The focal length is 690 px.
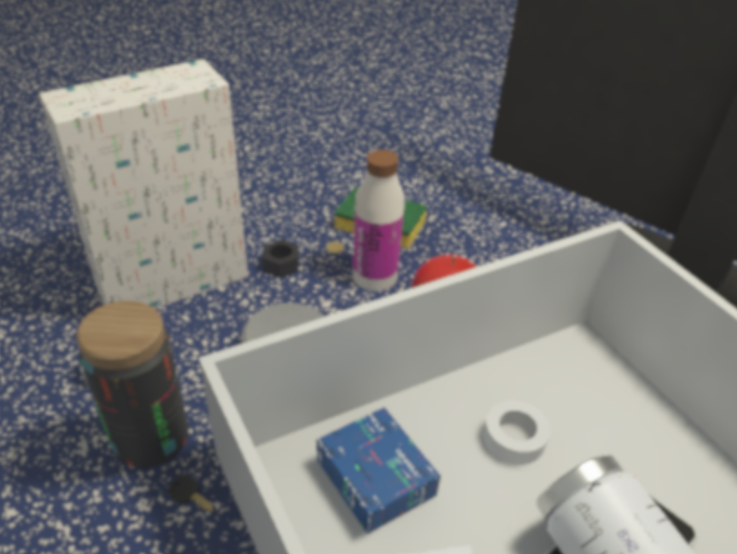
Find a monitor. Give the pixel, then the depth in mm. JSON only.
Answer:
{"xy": [732, 79], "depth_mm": 611}

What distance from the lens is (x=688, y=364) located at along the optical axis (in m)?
0.606

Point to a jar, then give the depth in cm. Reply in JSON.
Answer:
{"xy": [623, 549], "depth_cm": 44.4}

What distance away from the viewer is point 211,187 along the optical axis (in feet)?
2.152

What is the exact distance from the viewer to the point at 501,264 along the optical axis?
1.937 ft

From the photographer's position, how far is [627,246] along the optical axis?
24.96 inches

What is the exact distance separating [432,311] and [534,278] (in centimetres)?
10.6

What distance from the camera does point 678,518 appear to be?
535 mm

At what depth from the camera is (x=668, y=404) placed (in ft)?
2.077

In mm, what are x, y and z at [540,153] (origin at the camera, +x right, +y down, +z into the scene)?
(187, -135, 771)

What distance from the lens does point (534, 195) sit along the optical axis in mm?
891

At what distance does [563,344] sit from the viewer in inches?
26.99

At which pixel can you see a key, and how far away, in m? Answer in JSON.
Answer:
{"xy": [187, 493], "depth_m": 0.538}

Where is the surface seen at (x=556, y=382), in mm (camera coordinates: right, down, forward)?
(175, 99, 647)

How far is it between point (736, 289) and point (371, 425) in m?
0.445
